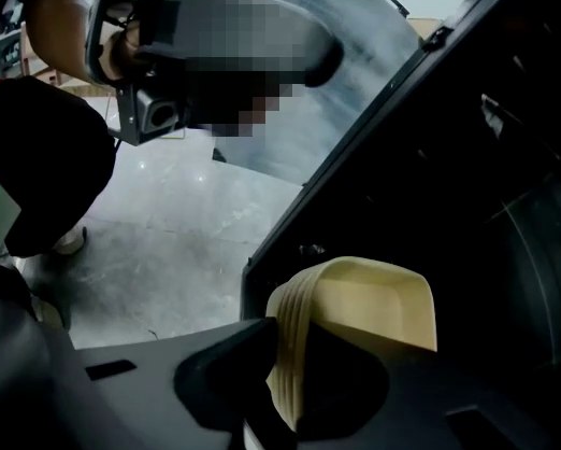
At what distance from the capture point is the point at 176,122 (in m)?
0.114

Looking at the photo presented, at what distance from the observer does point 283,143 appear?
0.630 m

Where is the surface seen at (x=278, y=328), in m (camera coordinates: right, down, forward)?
(-0.001, 0.074, 0.102)

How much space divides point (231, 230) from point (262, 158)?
0.362 m

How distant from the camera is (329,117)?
54.2cm

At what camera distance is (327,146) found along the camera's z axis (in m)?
0.651

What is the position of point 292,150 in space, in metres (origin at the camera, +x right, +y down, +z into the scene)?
(0.051, -0.318, 0.657)

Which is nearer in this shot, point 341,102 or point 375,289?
point 375,289

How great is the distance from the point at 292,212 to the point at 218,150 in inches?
22.50

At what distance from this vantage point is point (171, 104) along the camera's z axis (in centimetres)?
9.4

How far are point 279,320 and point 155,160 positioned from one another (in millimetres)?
716

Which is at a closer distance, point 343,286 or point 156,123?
point 156,123

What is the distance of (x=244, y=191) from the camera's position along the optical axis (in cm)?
62.7

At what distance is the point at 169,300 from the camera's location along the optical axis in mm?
327

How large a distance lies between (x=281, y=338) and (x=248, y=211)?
0.512m

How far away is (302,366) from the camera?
0.085 meters

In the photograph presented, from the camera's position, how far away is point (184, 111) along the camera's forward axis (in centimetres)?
10.9

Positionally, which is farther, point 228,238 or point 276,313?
point 228,238

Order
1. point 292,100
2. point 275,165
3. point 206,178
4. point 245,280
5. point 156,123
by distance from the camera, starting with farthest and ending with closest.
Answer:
1. point 275,165
2. point 206,178
3. point 292,100
4. point 245,280
5. point 156,123

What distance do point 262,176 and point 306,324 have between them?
70.5 centimetres

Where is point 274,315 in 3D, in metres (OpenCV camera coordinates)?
(-0.005, 0.066, 0.108)

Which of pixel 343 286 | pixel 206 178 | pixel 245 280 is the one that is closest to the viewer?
pixel 343 286

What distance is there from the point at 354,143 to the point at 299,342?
164mm
